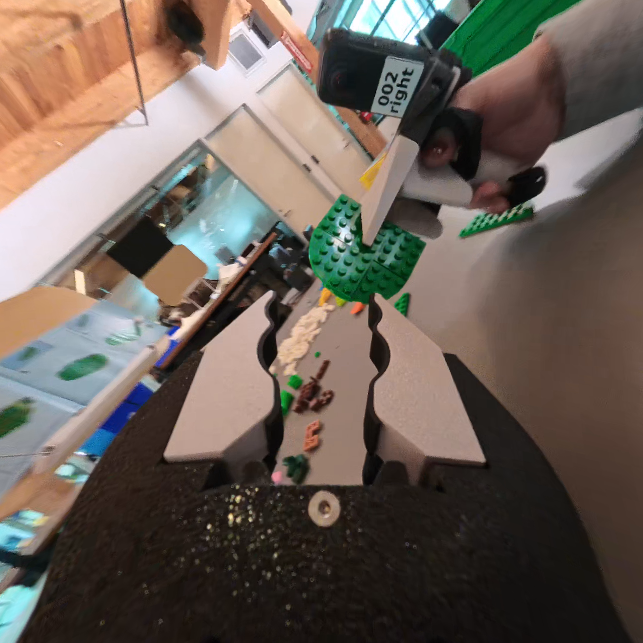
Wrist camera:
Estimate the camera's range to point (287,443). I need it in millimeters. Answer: The depth is 264 millimeters.
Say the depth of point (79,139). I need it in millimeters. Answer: Somewhere near 3118 millimeters.
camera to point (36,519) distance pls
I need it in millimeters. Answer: About 2177 millimeters.
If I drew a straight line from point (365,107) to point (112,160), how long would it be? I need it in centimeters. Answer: My estimate is 441.6 centimeters.
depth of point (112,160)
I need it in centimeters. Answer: Depth: 331.0 centimeters.
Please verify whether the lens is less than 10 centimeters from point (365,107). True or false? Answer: false
